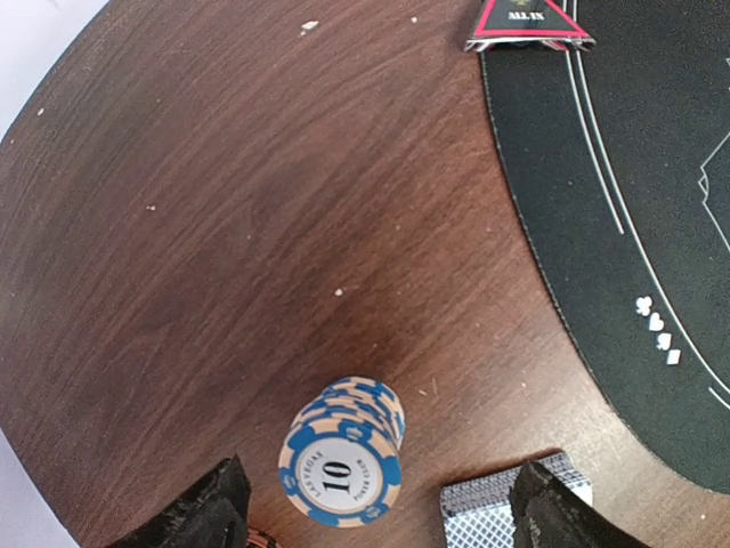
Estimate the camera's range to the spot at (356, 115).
16.6 centimeters.
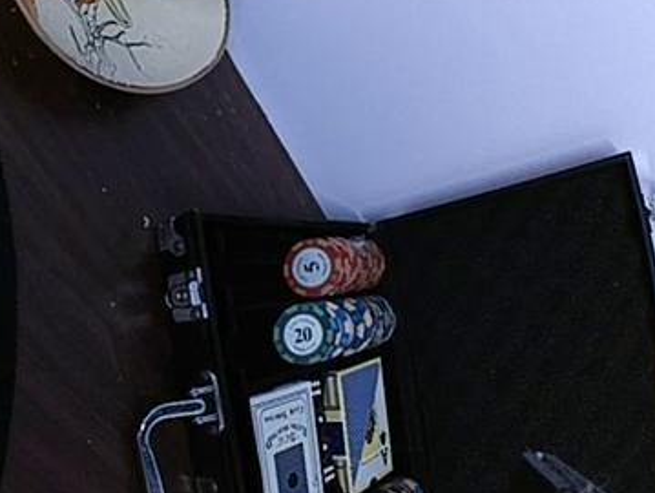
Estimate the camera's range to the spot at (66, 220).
28.2 centimeters.
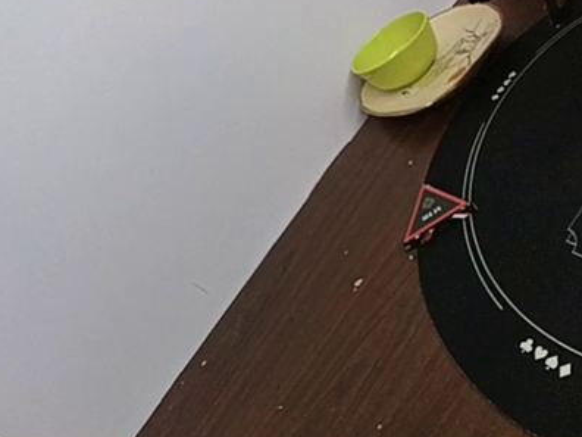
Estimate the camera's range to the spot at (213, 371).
50.8 centimeters.
